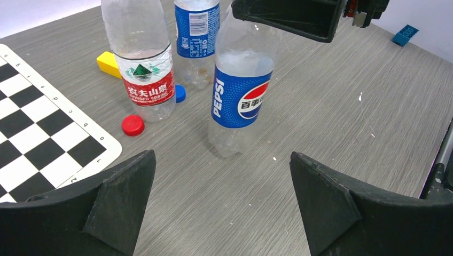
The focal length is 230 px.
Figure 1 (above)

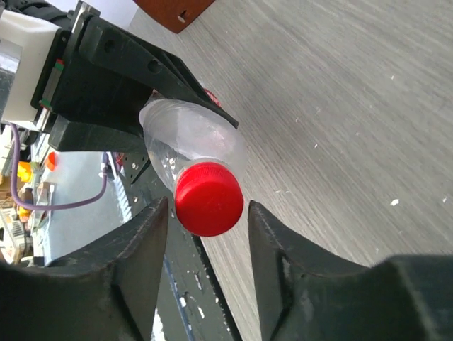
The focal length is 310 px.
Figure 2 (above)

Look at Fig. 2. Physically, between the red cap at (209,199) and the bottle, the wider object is the bottle.
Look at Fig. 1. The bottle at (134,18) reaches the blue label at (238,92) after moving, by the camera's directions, 99 mm right, 68 mm down and 11 mm forward.
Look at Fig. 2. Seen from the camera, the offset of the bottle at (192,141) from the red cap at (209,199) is 10 mm left, 29 mm up and 48 mm forward.
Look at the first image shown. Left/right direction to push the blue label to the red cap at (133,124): left.
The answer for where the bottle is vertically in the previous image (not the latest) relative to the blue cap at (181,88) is up.
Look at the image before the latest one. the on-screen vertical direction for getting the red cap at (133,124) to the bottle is up
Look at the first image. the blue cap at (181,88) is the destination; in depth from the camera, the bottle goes farther
